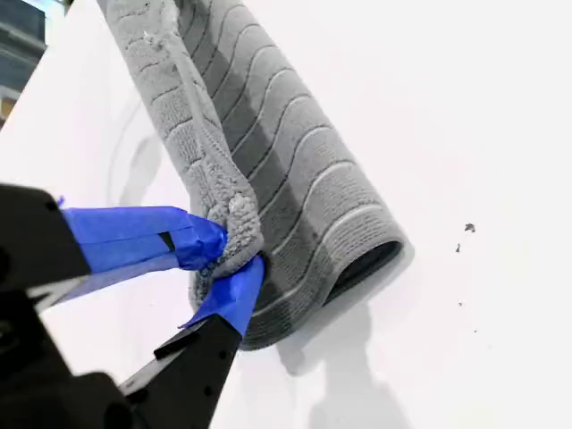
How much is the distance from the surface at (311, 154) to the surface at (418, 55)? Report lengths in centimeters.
6 cm
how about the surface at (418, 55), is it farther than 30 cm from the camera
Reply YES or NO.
NO
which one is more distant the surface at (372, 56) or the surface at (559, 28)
the surface at (372, 56)
